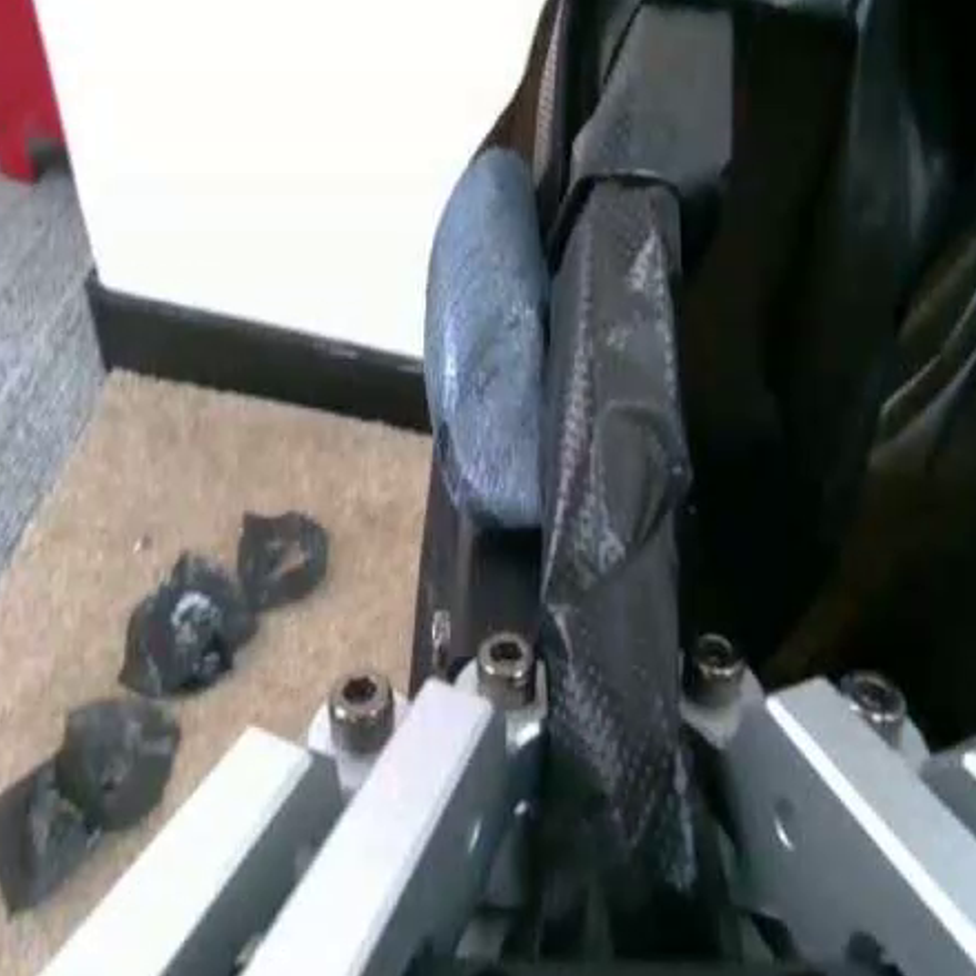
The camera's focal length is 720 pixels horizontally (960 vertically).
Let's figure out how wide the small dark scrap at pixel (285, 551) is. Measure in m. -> About 0.059 meters
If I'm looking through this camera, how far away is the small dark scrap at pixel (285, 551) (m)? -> About 0.498 meters
